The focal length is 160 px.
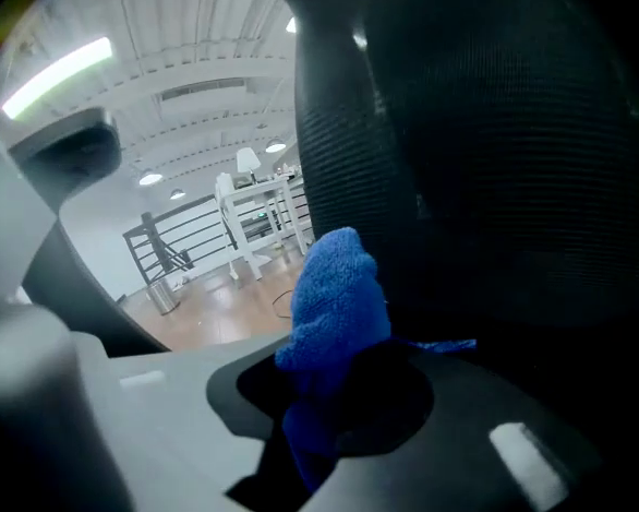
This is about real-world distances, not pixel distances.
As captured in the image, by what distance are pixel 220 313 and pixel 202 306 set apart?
33.1 centimetres

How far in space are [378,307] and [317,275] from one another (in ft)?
0.12

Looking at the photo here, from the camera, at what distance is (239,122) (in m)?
2.88

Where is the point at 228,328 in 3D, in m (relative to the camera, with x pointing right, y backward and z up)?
(-0.504, -0.815, -0.401)

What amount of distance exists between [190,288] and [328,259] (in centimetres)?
217.0

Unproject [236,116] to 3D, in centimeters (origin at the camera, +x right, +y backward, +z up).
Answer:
(-187.9, -274.0, 306.5)

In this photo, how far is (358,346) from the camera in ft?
0.23

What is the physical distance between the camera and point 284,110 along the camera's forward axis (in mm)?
3184

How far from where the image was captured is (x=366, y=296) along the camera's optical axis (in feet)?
0.26

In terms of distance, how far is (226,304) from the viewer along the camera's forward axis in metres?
1.07

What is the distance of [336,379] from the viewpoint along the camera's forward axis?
0.232 feet

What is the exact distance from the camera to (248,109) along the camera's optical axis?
8.684 feet

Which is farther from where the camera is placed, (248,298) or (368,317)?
(248,298)

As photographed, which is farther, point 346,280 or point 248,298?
point 248,298

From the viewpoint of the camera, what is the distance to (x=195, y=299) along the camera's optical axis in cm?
128.5

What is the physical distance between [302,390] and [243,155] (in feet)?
5.21

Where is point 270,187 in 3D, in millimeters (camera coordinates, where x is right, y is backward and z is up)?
(-394, -1238, 551)

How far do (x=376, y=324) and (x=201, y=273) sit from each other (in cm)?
253.1

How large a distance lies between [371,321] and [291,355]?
0.04m

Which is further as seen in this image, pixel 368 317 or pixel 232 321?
pixel 232 321

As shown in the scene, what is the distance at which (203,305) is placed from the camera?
3.770 feet
